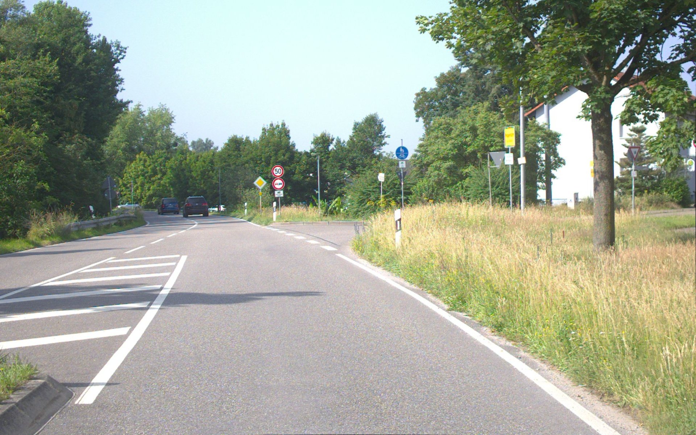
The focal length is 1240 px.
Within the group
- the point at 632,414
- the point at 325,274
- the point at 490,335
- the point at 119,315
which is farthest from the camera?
the point at 325,274

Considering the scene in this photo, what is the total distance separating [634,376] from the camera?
883 centimetres

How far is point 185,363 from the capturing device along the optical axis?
1014cm

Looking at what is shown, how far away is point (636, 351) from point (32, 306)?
797cm

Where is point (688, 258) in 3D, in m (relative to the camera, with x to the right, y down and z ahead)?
(4.46, 0.59, 16.17)

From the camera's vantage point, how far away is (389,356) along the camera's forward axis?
414 inches

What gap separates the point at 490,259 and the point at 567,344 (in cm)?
482

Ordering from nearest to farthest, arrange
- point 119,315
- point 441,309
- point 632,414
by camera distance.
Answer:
point 632,414 → point 119,315 → point 441,309

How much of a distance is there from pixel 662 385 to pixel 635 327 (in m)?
1.69

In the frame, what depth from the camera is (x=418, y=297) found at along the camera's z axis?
16116 mm

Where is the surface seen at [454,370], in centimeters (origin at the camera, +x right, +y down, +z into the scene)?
(86, 125, 991)

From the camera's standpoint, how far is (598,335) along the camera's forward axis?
990cm

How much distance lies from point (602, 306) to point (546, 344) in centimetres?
71

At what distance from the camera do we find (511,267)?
48.1 feet

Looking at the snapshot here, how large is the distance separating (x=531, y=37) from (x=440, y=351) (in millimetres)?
11102

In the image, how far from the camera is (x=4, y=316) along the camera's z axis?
13.5 m

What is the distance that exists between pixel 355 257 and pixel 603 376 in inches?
608

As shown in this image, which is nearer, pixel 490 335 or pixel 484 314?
pixel 490 335

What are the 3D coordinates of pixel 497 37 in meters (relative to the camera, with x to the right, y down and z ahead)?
(2.55, -2.93, 20.84)

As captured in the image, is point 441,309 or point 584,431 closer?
point 584,431

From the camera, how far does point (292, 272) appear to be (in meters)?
20.6

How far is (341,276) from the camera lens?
1979 centimetres

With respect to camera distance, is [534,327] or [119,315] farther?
[119,315]
